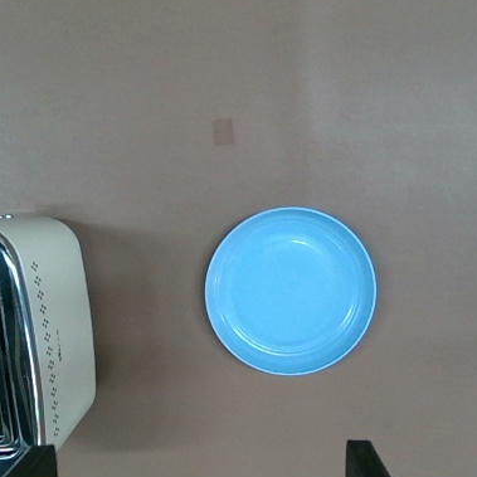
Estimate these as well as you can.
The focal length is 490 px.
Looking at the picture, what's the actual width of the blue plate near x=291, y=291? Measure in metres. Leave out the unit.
0.199
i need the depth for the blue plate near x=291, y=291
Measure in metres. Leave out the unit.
0.584
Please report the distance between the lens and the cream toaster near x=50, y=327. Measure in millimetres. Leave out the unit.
456
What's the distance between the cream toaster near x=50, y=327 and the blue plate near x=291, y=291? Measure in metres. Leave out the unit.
0.273
